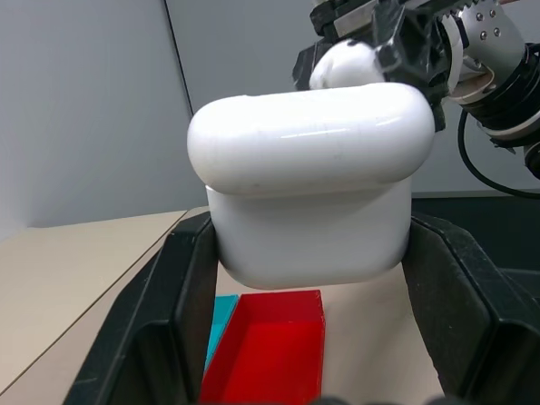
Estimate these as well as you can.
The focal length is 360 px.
Is pixel (371,394) nearer than 100mm to the camera or not? (Y/N)
Answer: N
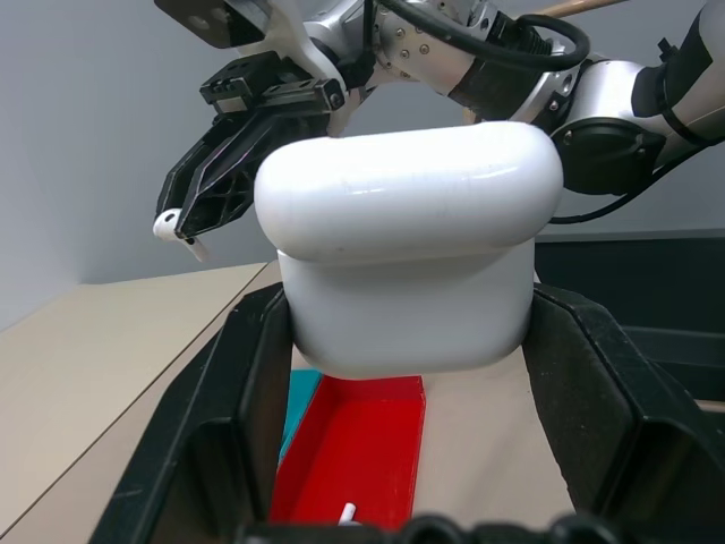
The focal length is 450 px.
Is pixel (168,408) nearer than 30mm to the camera or not? (Y/N)
Answer: N
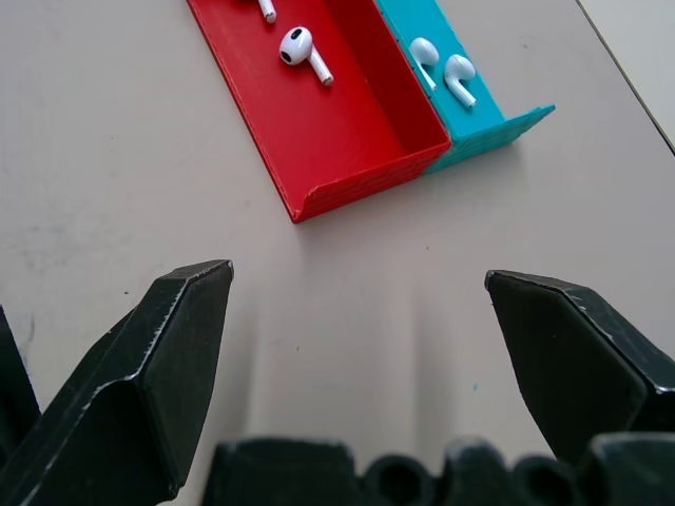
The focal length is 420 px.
Is pixel (229,235) nearer than 300mm to the camera or not? (Y/N)
Answer: Y
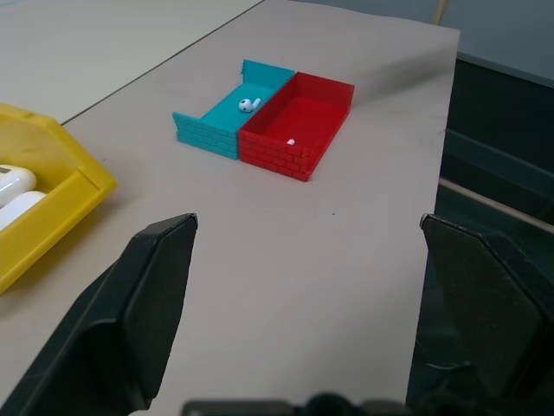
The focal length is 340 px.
Is pixel (3,134) nearer than 160mm to the camera or not? (Y/N)
Answer: N
